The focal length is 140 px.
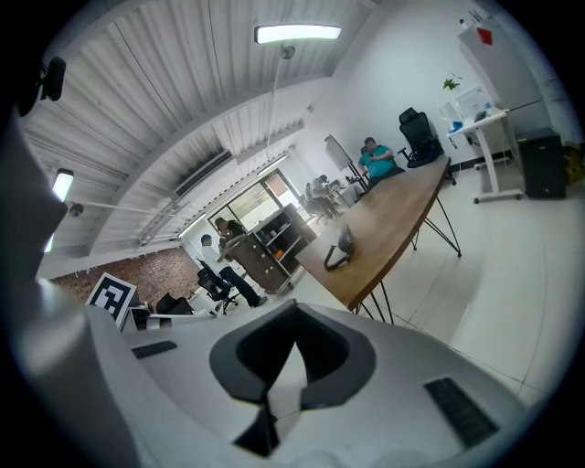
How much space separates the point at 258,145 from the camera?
301.2 centimetres

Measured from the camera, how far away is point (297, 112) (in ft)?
8.784

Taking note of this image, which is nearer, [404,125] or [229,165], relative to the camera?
[404,125]

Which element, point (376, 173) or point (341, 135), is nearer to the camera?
point (376, 173)

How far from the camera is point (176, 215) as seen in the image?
8.777 ft

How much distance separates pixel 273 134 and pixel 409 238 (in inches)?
148.62

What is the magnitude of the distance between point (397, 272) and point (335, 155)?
252.0 centimetres

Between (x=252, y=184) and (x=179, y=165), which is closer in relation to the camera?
(x=179, y=165)

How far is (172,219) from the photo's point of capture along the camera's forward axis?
2.607 metres

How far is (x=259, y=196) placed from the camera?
4.124 m

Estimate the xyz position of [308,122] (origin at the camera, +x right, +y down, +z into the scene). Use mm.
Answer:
(369, -2875, 3054)

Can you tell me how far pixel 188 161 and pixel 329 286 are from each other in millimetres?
2864

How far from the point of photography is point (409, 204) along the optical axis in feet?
1.439

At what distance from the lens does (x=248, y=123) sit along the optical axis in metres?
2.108

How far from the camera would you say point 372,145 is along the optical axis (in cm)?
182.0

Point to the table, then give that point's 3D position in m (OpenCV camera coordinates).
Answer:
[398,215], at (0.387, -0.062, 0.436)

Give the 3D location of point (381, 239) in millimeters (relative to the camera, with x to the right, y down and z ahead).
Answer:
(282, 26, 402)

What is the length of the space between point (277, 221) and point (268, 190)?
2028mm
